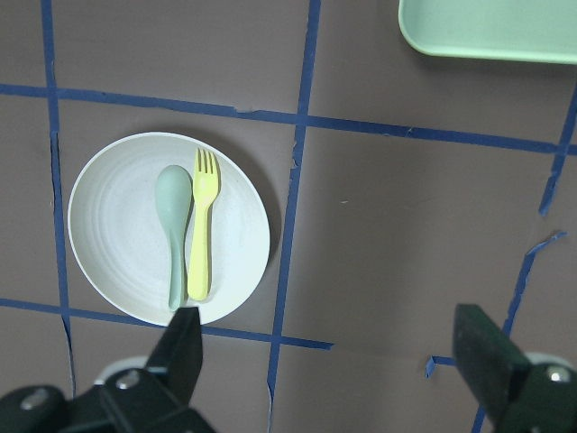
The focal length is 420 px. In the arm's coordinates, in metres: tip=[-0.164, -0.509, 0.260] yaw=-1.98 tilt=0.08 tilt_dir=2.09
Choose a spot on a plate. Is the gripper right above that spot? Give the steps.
Plate: at (119, 244)
Going straight down, the gripper lands at: (325, 184)
Gap right in the image ~ -0.212 m
Gap up in the image ~ -0.060 m
Image right, in the arm's axes = (cos(yaw), sin(yaw)) = (cos(-1.98), sin(-1.98)) = (-0.398, -0.917)
Image up, in the arm's axes = (-sin(yaw), cos(yaw)) = (0.917, -0.398)
Move = gap right * image right + gap up * image up = -0.212 * (-0.398, -0.917) + (-0.060) * (0.917, -0.398) = (0.029, 0.218) m
Goal = tip + move = (-0.164, -0.509) + (0.029, 0.218) = (-0.135, -0.291) m
Distance to move = sqrt(0.029**2 + 0.218**2) = 0.220 m
Lined up (within 0.02 m)? 0.220 >= 0.02, so no
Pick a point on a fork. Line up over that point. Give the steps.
Fork: at (205, 180)
Going straight down, the gripper lands at: (325, 184)
Gap right in the image ~ -0.114 m
Gap up in the image ~ 0.007 m
Image right, in the arm's axes = (cos(yaw), sin(yaw)) = (cos(-1.98), sin(-1.98)) = (-0.398, -0.917)
Image up, in the arm's axes = (-sin(yaw), cos(yaw)) = (0.917, -0.398)
Move = gap right * image right + gap up * image up = -0.114 * (-0.398, -0.917) + 0.007 * (0.917, -0.398) = (0.052, 0.102) m
Goal = tip + move = (-0.164, -0.509) + (0.052, 0.102) = (-0.112, -0.407) m
Distance to move = sqrt(0.052**2 + 0.102**2) = 0.114 m
Lined up already (within 0.02 m)? 0.114 >= 0.02, so no
